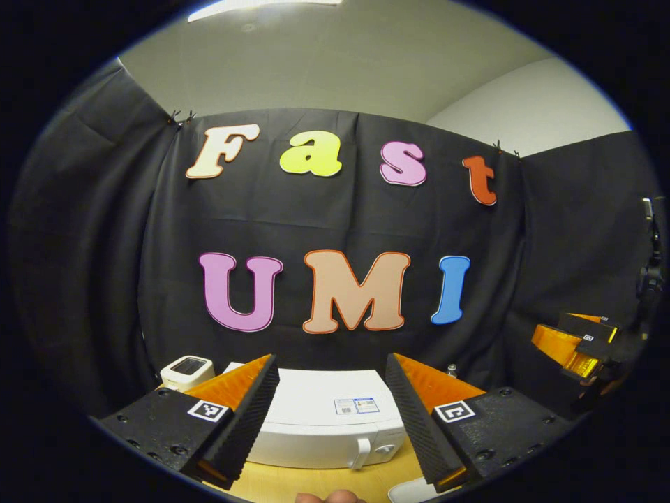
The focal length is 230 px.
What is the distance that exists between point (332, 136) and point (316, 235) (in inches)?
18.23

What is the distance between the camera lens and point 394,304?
712mm

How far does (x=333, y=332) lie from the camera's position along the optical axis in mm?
690

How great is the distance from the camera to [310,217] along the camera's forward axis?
2.419 feet

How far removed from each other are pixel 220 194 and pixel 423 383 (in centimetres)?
84.0

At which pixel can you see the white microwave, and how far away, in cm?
[315,409], 33.8 cm

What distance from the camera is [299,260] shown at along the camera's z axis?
71.4 cm

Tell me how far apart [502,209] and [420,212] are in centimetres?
42.2

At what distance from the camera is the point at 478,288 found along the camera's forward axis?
0.743m

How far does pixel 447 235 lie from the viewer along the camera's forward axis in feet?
2.489

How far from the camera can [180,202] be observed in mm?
701

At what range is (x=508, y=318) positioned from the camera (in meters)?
0.683

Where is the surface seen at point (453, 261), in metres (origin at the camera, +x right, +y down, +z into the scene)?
(0.437, 0.041, 0.738)

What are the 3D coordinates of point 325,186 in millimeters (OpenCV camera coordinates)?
(-33, -261, 755)

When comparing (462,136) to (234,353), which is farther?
(462,136)

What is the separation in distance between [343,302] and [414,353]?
0.360 meters

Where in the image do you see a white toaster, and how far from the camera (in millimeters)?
[188,370], 478 millimeters

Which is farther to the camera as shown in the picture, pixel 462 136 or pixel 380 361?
pixel 462 136

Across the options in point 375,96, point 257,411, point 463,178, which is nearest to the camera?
point 257,411
